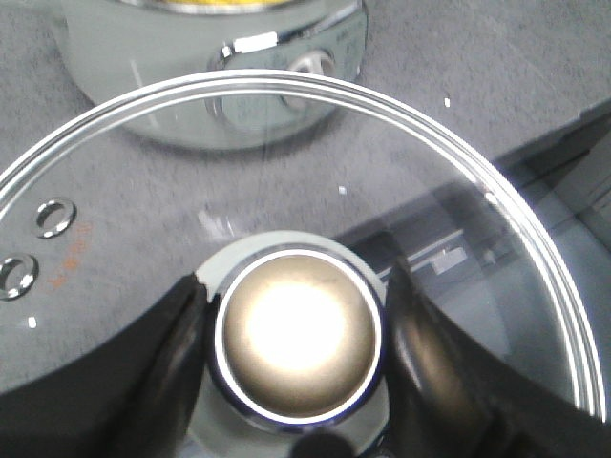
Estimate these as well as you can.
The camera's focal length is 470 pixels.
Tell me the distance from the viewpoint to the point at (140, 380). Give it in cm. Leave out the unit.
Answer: 7.3
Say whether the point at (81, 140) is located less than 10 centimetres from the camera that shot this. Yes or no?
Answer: No
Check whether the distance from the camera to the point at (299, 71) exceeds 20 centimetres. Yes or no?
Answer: Yes
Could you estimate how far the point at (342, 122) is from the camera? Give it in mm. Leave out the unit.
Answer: 402
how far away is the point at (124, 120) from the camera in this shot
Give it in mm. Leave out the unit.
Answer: 202
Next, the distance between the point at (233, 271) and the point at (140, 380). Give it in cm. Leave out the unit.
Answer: 4.2
